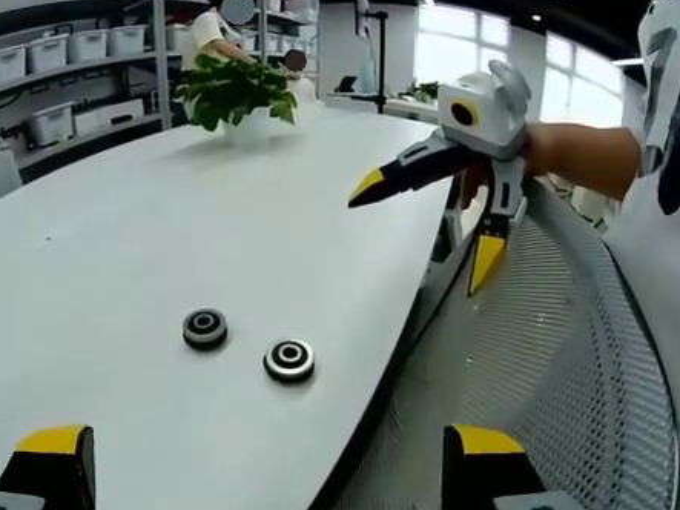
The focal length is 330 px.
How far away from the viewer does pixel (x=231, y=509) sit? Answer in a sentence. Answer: The distance from the camera to pixel (x=231, y=509) comes out to 16.0cm.
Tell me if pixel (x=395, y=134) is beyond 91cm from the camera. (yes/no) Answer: yes
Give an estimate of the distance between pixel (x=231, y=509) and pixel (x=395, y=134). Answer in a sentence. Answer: The straight-line distance between pixel (x=231, y=509) and pixel (x=395, y=134) is 132.6cm.
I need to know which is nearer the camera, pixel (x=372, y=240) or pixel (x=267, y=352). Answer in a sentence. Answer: Of pixel (x=372, y=240) and pixel (x=267, y=352), the shallower in depth is pixel (x=267, y=352).
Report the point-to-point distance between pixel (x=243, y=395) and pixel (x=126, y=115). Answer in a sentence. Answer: The direct distance between pixel (x=243, y=395) and pixel (x=126, y=115) works out to 260.2cm.
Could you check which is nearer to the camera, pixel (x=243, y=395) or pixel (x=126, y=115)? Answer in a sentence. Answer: Of the two, pixel (x=243, y=395) and pixel (x=126, y=115), the one nearest the camera is pixel (x=243, y=395).
